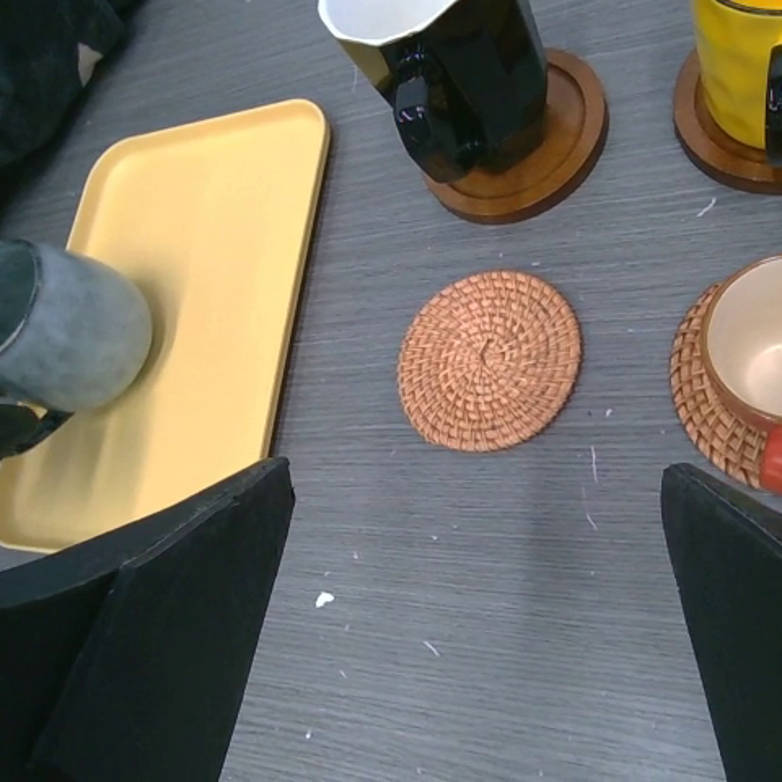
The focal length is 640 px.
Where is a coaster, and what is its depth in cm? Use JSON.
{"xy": [489, 357], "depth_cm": 32.3}
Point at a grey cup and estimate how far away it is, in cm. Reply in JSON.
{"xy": [59, 321], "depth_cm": 35.2}
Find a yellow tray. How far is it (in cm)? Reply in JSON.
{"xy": [201, 210], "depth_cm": 44.4}
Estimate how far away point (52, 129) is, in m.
0.53
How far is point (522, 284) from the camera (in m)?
0.33
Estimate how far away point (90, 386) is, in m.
0.38
